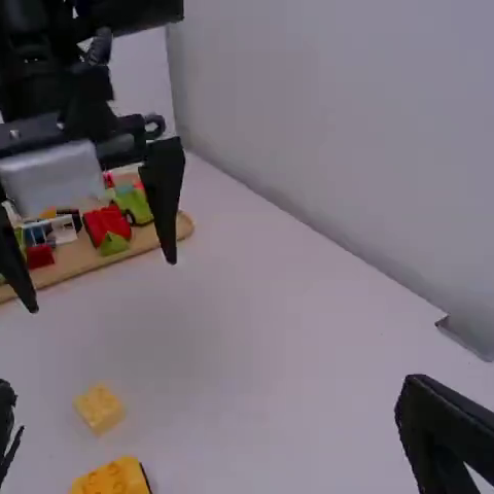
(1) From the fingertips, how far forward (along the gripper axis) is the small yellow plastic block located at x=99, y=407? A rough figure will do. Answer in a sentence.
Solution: Along the gripper's pointing direction, the small yellow plastic block located at x=99, y=407 lies ahead of the fingertips by 20 centimetres.
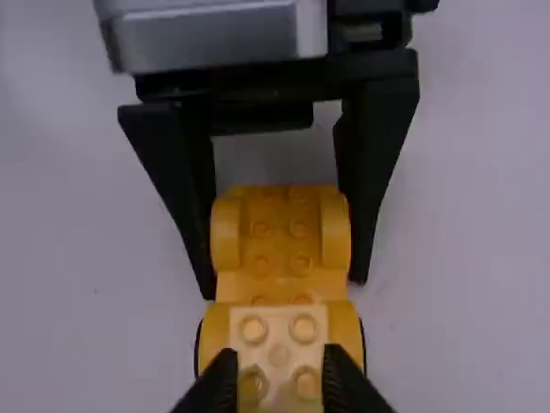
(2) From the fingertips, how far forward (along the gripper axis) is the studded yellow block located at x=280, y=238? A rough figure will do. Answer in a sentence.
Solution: Along the gripper's pointing direction, the studded yellow block located at x=280, y=238 lies ahead of the fingertips by 6 centimetres.
